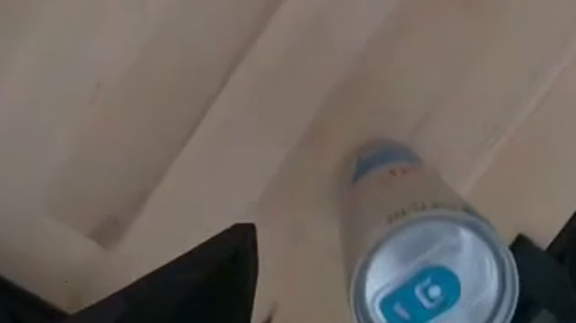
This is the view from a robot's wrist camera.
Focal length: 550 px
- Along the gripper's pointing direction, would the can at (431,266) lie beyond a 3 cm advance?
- yes
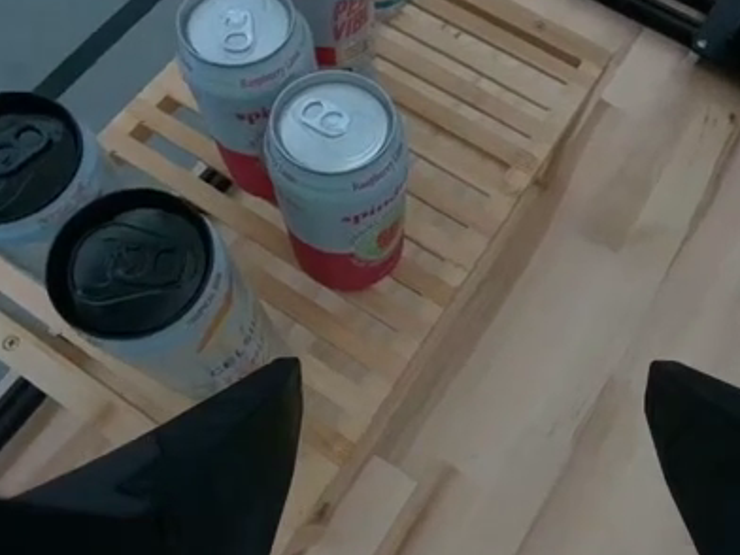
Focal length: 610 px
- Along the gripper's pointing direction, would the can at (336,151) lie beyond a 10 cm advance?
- yes
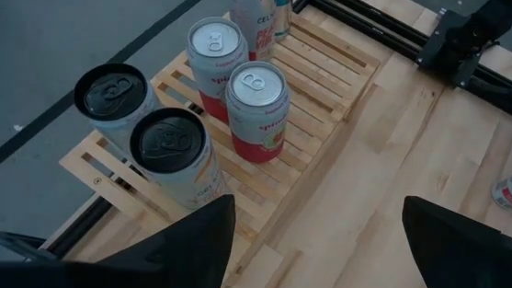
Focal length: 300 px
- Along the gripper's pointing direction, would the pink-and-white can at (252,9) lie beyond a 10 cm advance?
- yes
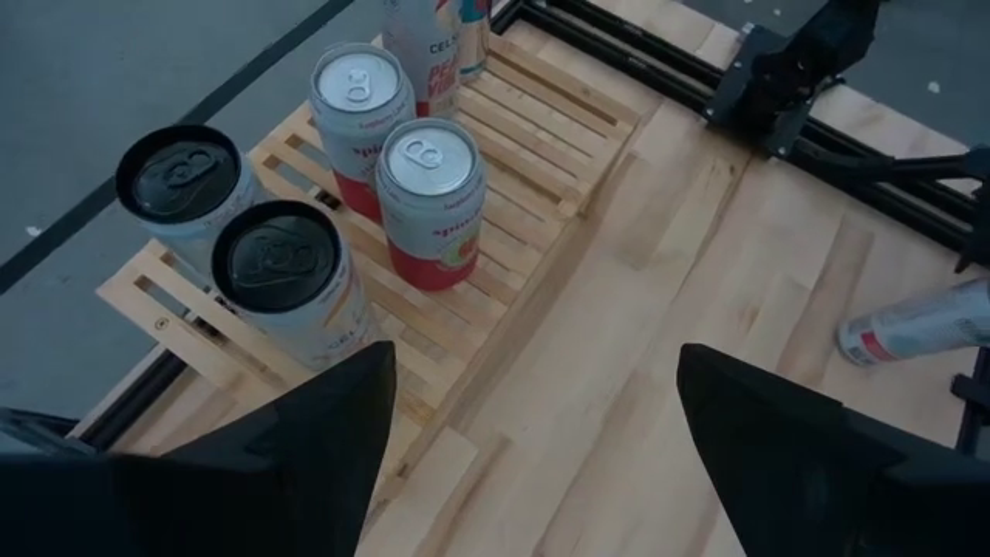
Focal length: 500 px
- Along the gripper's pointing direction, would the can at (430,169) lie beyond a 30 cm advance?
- no
